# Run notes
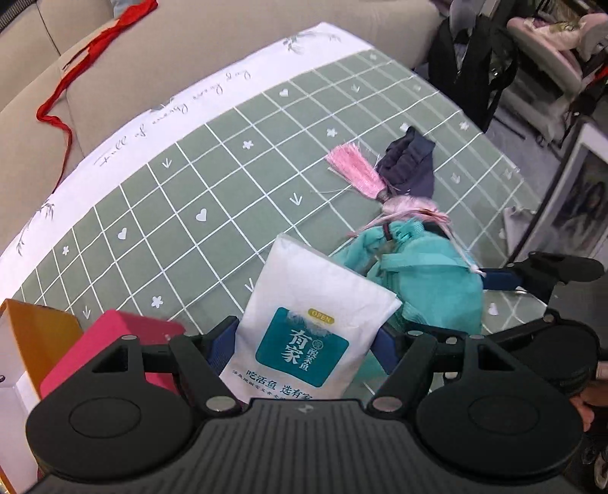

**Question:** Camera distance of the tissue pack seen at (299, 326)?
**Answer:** 12.1 centimeters

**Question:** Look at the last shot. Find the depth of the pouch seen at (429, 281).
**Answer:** 18.7 centimeters

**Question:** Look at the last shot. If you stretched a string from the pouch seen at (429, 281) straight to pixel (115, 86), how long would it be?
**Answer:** 57.0 centimeters

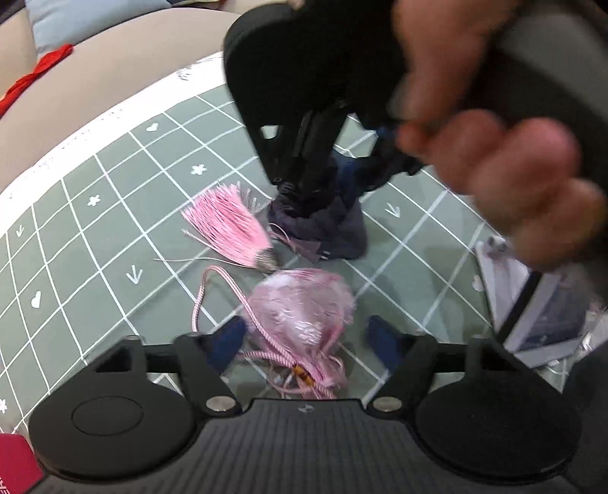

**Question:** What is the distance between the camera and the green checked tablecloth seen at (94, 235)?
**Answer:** 18.0 centimeters

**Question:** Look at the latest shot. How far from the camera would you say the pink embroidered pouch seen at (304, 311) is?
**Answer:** 13.1 centimeters

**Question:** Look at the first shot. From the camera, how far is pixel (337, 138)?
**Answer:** 32.9 centimeters

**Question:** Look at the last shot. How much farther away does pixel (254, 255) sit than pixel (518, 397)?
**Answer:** 13.2 centimeters

